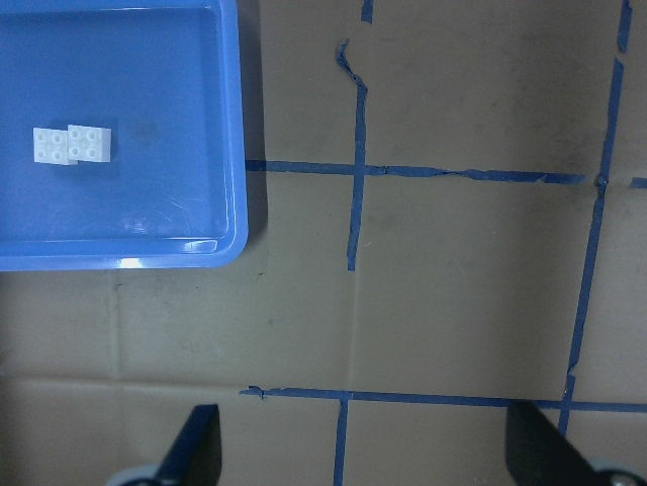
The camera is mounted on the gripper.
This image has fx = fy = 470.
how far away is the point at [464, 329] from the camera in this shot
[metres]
The depth is 0.485 metres.
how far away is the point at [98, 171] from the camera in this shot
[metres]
The depth is 0.460 metres.
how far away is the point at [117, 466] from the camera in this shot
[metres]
The depth is 0.522 metres.
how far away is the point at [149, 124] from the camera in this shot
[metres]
The depth is 0.450 metres.
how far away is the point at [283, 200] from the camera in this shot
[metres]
The depth is 0.463 metres.
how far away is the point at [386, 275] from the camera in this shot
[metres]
The depth is 0.476 metres.
